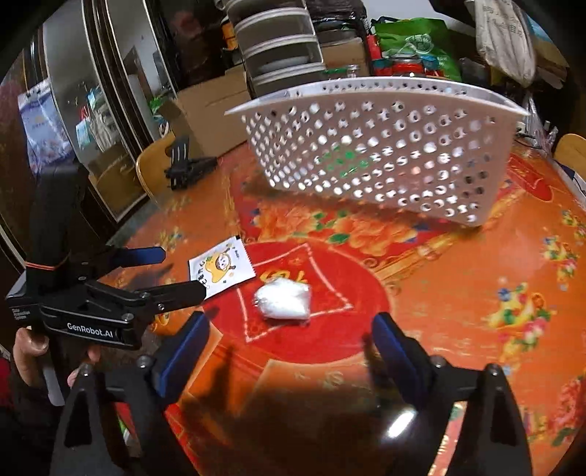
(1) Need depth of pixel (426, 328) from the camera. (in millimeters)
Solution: 124
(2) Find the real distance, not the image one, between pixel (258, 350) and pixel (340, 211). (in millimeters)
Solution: 159
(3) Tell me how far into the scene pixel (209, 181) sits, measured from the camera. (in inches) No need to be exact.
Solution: 16
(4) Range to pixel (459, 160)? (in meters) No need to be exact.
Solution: 0.12
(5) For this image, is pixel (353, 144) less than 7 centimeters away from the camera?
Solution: no
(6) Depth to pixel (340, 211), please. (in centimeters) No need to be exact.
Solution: 23
